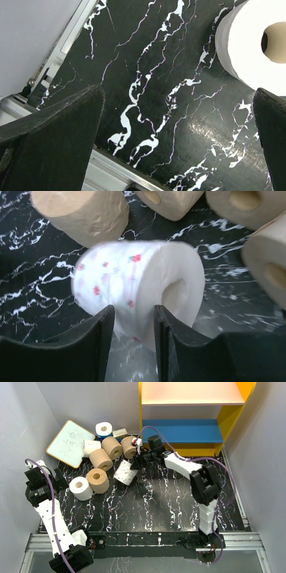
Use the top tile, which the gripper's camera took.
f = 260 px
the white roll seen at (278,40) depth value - 292 mm
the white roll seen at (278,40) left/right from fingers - right by 115 mm
